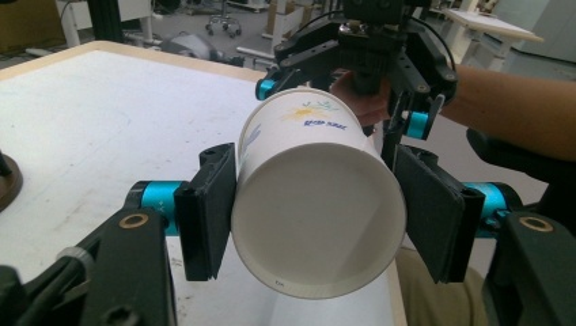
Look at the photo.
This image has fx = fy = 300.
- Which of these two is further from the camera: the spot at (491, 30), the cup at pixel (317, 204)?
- The spot at (491, 30) is more distant.
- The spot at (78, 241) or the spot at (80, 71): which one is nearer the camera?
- The spot at (78, 241) sits closer.
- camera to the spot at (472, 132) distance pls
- 387 mm or so.
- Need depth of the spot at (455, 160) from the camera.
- Approximately 1531 mm.
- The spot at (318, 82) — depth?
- 239 mm, roughly.
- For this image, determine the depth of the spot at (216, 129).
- Maybe 383 mm.
